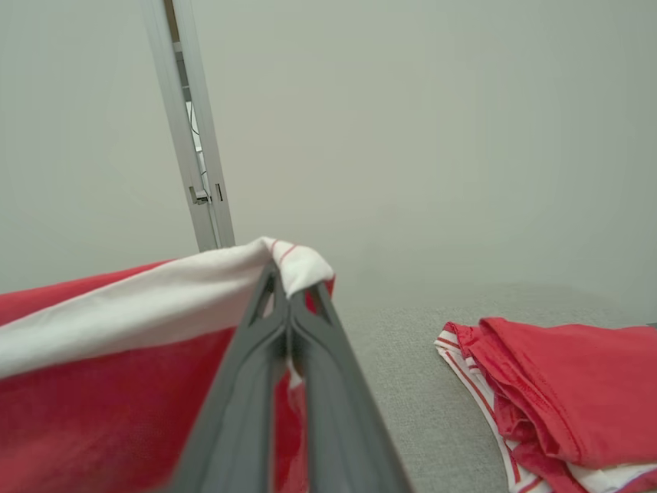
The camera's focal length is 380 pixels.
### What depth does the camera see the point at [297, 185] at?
0.727 m

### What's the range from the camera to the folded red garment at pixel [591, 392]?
0.290 m

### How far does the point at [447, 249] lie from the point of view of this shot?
0.794 m

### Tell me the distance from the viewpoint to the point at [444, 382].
0.353 m

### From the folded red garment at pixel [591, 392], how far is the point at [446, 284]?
0.531 m

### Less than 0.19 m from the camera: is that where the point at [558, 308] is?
no

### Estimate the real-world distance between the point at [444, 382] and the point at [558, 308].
0.212 m

